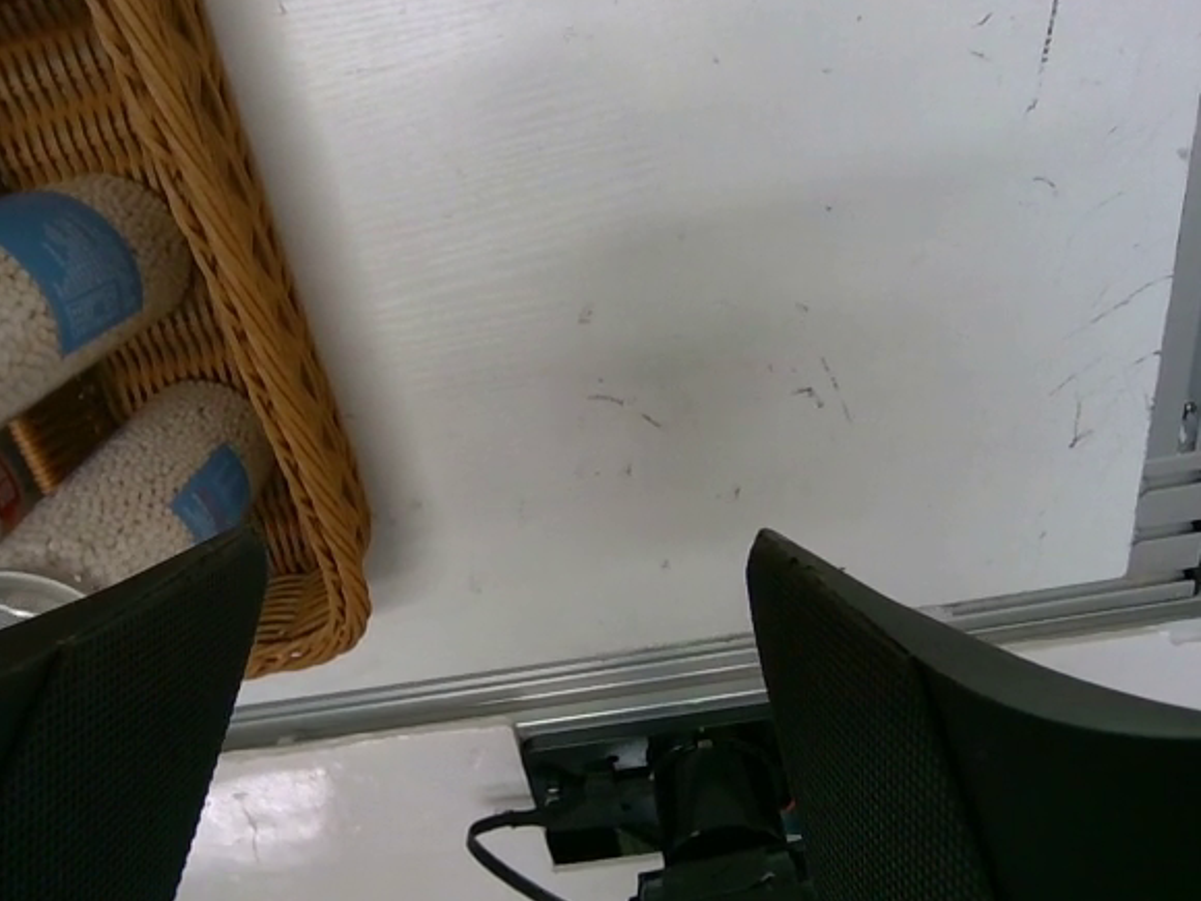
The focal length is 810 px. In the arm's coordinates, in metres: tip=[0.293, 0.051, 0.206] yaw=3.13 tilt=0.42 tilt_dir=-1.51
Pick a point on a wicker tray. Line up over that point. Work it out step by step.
Wicker tray: at (38, 63)
Where the gripper would land: (540, 273)
Error right in the image ≈ -0.181 m
Error up in the image ≈ 0.076 m
Image right, in the arm's axes = (cos(yaw), sin(yaw)) = (cos(3.13), sin(3.13)) = (-1.000, 0.012)
Image up, in the arm's axes = (-sin(yaw), cos(yaw)) = (-0.012, -1.000)
Move = error right * image right + error up * image up = -0.181 * (-1.000, 0.012) + 0.076 * (-0.012, -1.000) = (0.180, -0.078) m
Goal = tip + move = (0.293, 0.051) + (0.180, -0.078) = (0.473, -0.027) m
Distance to move = sqrt(0.180^2 + (-0.078)^2) = 0.196 m
Lined up to begin with (within 0.02 m)? 0.196 >= 0.02, so no
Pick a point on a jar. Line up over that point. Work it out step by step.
Jar: at (7, 295)
Where the gripper would land: (540, 273)
Error right in the image ≈ -0.140 m
Error up in the image ≈ 0.020 m (measured parallel to the ground, though from here the point appears below the landing spot)
Image right, in the arm's axes = (cos(yaw), sin(yaw)) = (cos(3.13), sin(3.13)) = (-1.000, 0.012)
Image up, in the arm's axes = (-sin(yaw), cos(yaw)) = (-0.012, -1.000)
Move = error right * image right + error up * image up = -0.140 * (-1.000, 0.012) + 0.020 * (-0.012, -1.000) = (0.140, -0.022) m
Goal = tip + move = (0.293, 0.051) + (0.140, -0.022) = (0.433, 0.029) m
Distance to move = sqrt(0.140^2 + (-0.022)^2) = 0.142 m
Lined up to begin with (within 0.02 m)? 0.142 >= 0.02, so no
